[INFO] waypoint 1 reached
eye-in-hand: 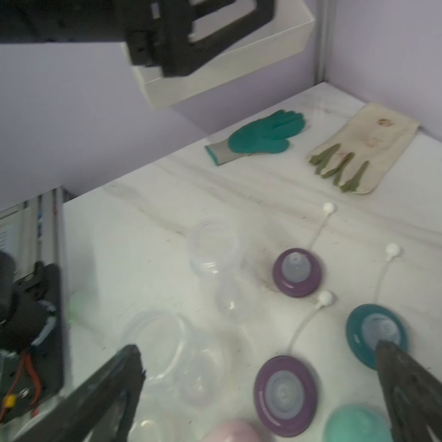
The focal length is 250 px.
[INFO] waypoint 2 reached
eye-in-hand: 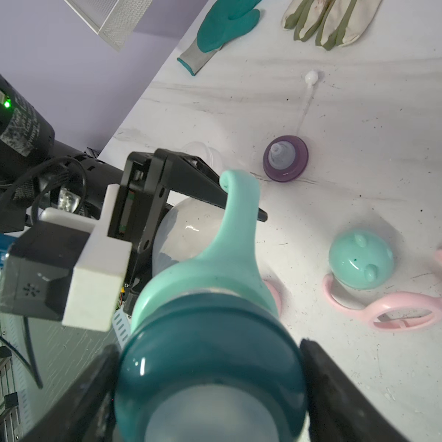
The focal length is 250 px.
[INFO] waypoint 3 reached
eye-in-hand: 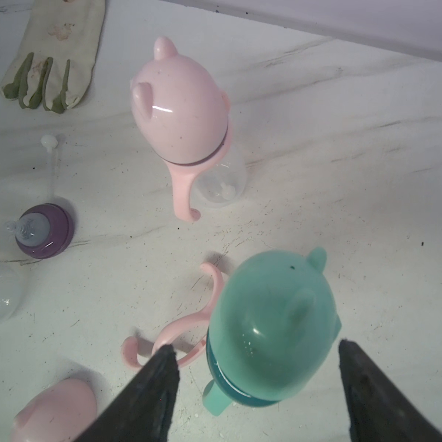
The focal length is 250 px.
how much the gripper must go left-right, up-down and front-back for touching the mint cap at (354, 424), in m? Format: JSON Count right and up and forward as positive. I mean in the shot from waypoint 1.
{"right_m": 0.091, "up_m": -0.176, "forward_m": 0.063}

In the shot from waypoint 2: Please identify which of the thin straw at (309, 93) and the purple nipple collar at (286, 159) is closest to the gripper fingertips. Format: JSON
{"estimate": "purple nipple collar"}

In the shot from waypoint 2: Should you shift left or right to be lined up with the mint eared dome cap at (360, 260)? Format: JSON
{"estimate": "right"}

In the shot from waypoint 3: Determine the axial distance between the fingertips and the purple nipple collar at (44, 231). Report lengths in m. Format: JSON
{"estimate_m": 0.205}

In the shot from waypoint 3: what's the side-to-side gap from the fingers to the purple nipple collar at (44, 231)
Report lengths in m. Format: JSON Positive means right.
{"right_m": -0.267}

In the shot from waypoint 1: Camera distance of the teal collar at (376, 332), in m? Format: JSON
{"estimate_m": 0.279}

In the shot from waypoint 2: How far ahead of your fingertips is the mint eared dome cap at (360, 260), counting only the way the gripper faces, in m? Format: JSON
{"estimate_m": 0.161}

